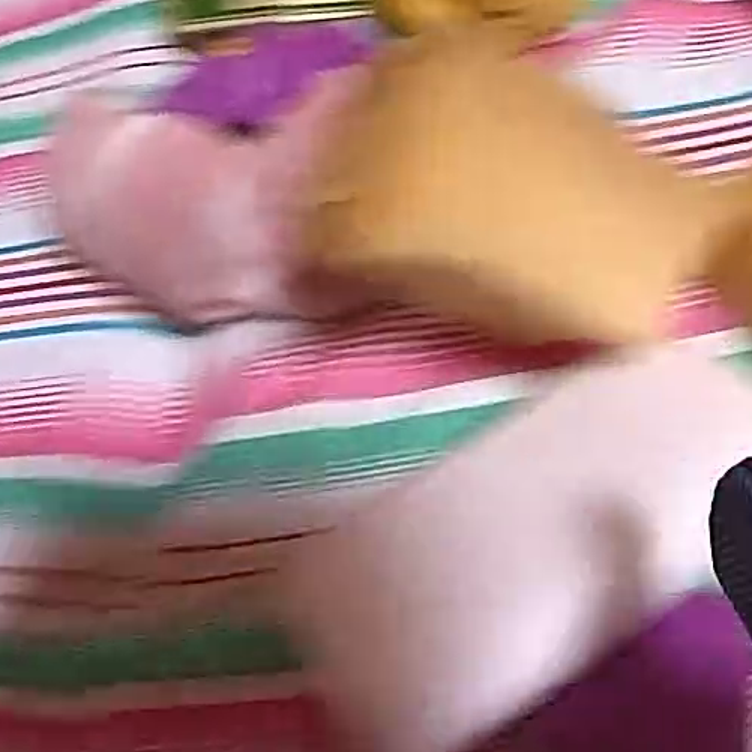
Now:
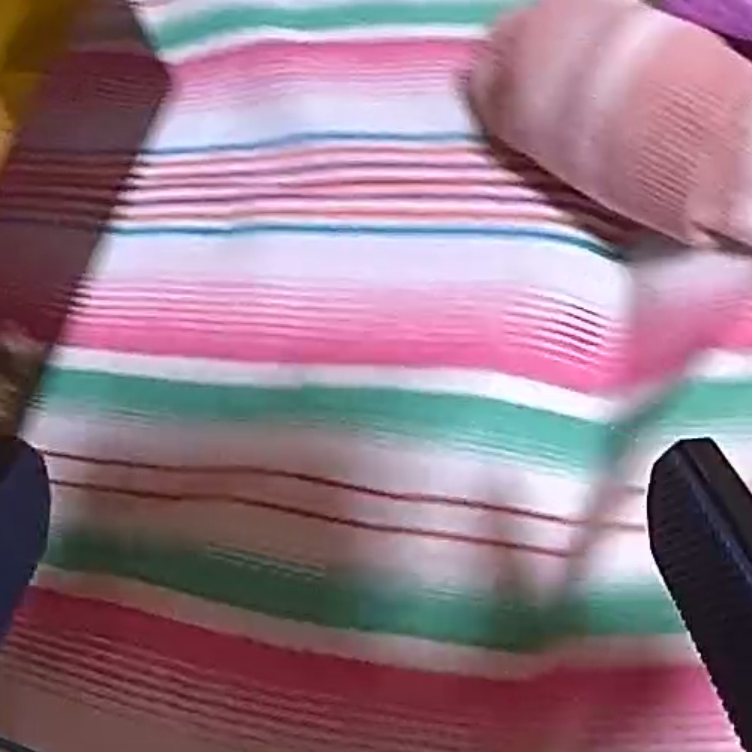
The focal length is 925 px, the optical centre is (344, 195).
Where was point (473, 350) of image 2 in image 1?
[43, 437]
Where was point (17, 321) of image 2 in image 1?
out of view
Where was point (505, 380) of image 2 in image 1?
[68, 461]
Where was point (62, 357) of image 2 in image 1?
out of view
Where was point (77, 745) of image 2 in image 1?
out of view
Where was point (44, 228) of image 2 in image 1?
out of view
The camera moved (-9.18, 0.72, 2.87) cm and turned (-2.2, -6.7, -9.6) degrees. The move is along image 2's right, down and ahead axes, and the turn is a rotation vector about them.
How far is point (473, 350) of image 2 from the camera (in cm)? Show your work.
Match in image 1: (43, 437)
Lens distortion: too large to triangulate
Depth ≈ 21.3 cm
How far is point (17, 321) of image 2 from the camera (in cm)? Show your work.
Match in image 1: out of view, so can't triangulate
Depth ≈ 22.4 cm
